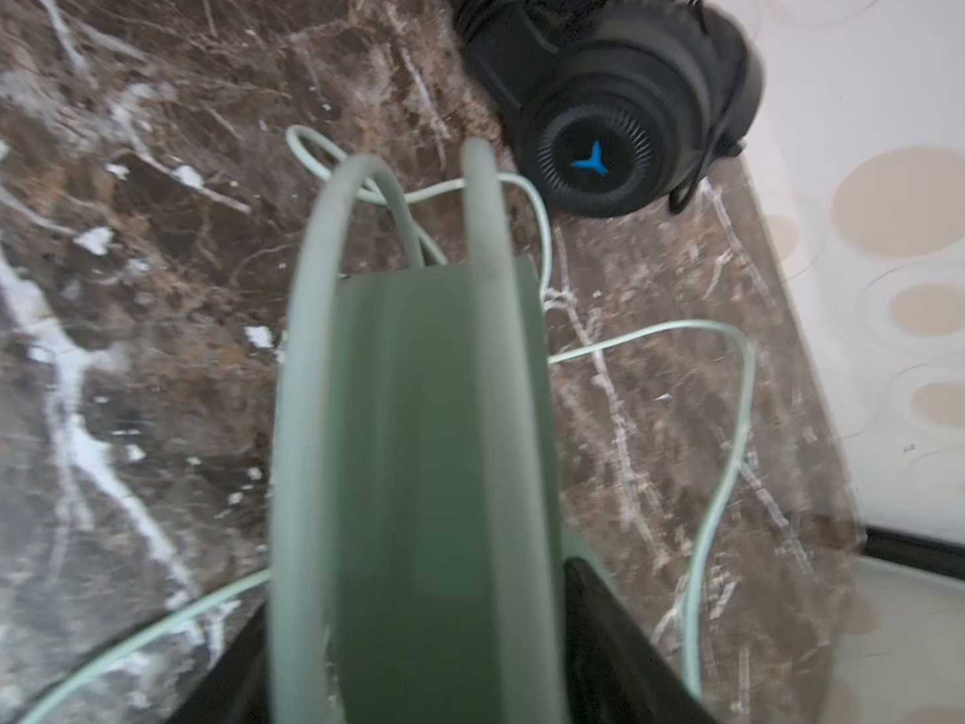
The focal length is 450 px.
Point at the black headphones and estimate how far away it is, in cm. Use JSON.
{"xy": [619, 72], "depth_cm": 20.1}
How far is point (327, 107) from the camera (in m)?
0.209
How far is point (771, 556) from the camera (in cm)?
41.8
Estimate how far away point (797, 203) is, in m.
0.482
